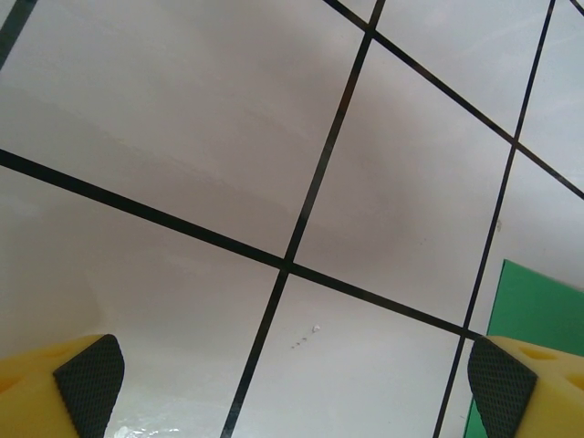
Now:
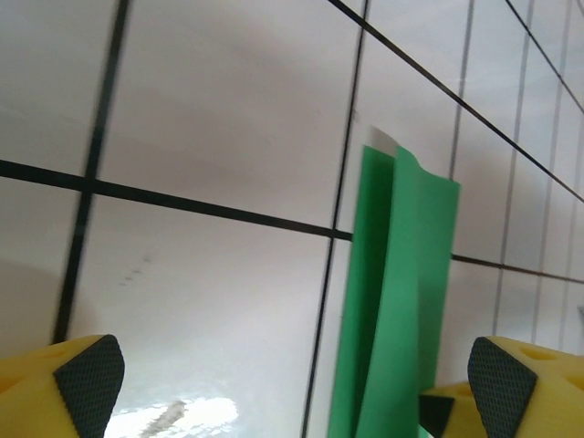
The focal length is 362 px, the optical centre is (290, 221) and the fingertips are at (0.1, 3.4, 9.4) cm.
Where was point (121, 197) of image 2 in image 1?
[306, 278]
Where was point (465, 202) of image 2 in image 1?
out of view
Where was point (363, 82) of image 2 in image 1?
[508, 194]
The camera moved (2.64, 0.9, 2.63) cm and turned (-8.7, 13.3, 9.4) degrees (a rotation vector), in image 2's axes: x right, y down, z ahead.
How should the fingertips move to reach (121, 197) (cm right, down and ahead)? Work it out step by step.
Same point in image 1: (306, 278)
Lens distortion: small
Without the rotation = (306, 278) rotated by (8.7, -13.3, -9.4) degrees = (226, 227)
Parallax in x = 226 − 121 = 105 px
Pixels from centre = 226 − 290 = -64 px
Depth = (focal length × move right − pixels from centre × move ahead) / parallax = (362 × 2.64 − (-64) × 2.63) / 105 = (955.68 − (-168.32)) / 105 = 1124 / 105 = 10.7 cm
Right of the camera = (x − centre x) × depth / focal length = (121 − 290) × 10.7 / 362 = -5.0 cm
Down from the camera = (y − centre y) × depth / focal length = (197 − 221) × 10.7 / 362 = -0.7 cm
Offset = (right, down, depth) − fingertips = (-5.0, -0.7, 10.7) − (0.1, 3.4, 9.4) = (-5.1, -4.1, 1.3) cm
Between the fingers? no
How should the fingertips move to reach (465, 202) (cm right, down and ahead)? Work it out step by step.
Same point in image 1: out of view, so can't triangulate
Estimated depth ≈ 24.4 cm
Right of the camera = (x − centre x) × depth / focal length = (465 − 290) × 24.4 / 362 = 11.8 cm
Down from the camera = (y − centre y) × depth / focal length = (202 − 221) × 24.4 / 362 = -1.3 cm
Offset = (right, down, depth) − fingertips = (11.8, -1.3, 24.4) − (0.1, 3.4, 9.4) = (11.7, -4.7, 15.0) cm
Between the fingers? no
